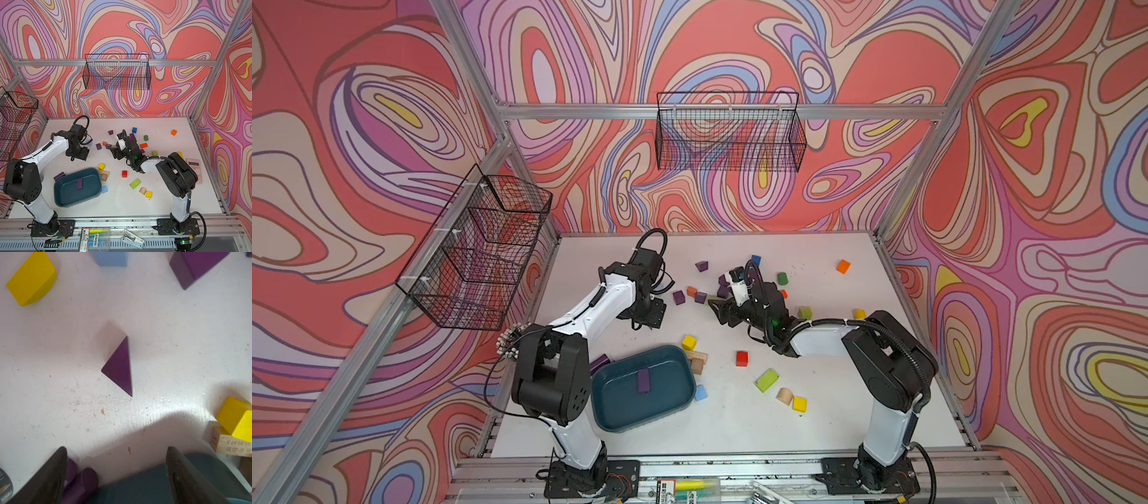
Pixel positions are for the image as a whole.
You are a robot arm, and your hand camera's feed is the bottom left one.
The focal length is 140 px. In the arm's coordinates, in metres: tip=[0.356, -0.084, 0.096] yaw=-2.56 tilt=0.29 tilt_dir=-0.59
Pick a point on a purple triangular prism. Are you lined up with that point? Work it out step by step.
Purple triangular prism: at (118, 367)
Where the gripper would land: (124, 403)
Error right in the image: about -0.003 m
Error up in the image: about 0.048 m
Image right, in the arm's axes = (cos(yaw), sin(yaw)) = (cos(-2.56), sin(-2.56)) = (-0.836, -0.549)
Image up, in the arm's axes = (-sin(yaw), cos(yaw)) = (0.549, -0.836)
Move = error right * image right + error up * image up = -0.003 * (-0.836, -0.549) + 0.048 * (0.549, -0.836) = (0.029, -0.038) m
Goal = tip + move = (0.356, -0.084) + (0.029, -0.038) = (0.385, -0.122) m
Distance to move = sqrt(0.029^2 + (-0.038)^2) = 0.048 m
Lined up (within 0.02 m)? 0.048 >= 0.02, so no
